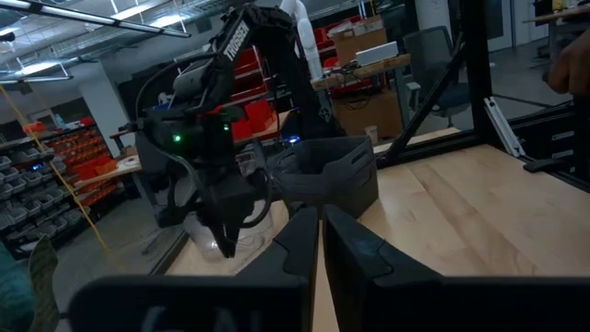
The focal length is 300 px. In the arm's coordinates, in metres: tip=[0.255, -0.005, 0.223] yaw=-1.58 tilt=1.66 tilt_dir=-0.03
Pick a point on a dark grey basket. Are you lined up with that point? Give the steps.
Dark grey basket: at (324, 171)
Going straight down, the gripper lands: below the picture
Gap right in the picture ≈ 0.011 m
Gap up in the picture ≈ 0.410 m
Picture right, in the arm's axes = (cos(yaw), sin(yaw)) = (cos(-1.58), sin(-1.58)) = (-0.009, -1.000)
Picture up, in the arm's axes = (-sin(yaw), cos(yaw)) = (1.000, -0.009)
Move = gap right × picture right + gap up × picture up = 0.011 × (-0.009, -1.000) + 0.410 × (1.000, -0.009) = (0.410, -0.015) m
New position = tip + move = (0.255, -0.005) + (0.410, -0.015) = (0.665, -0.020) m
Length of the move = √(0.410² + (-0.015)²) = 0.410 m
Lined up (within 0.02 m)? 0.410 ≥ 0.02, so no
